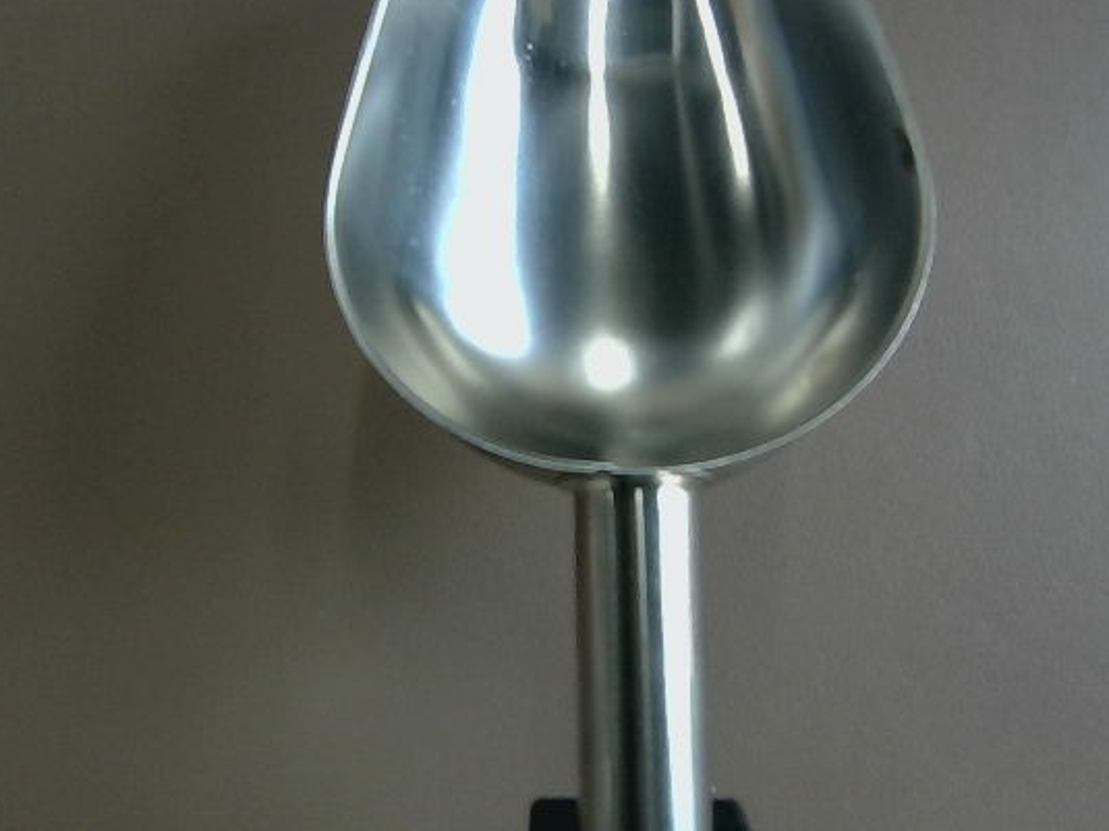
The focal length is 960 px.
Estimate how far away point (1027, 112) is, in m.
0.226
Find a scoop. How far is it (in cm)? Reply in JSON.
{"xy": [631, 199], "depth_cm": 16.8}
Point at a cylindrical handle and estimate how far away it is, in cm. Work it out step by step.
Location: (641, 705)
Edge pixels: (578, 655), (694, 653)
Apparent size = √((694 - 578)² + (655 - 653)²) = 116 px
Actual size ≈ 1.4 cm
Depth = focal length · actual size / apparent size = 960 · 1.4 / 116 = 11.6 cm
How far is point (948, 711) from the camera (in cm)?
20.7
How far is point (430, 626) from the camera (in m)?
0.209
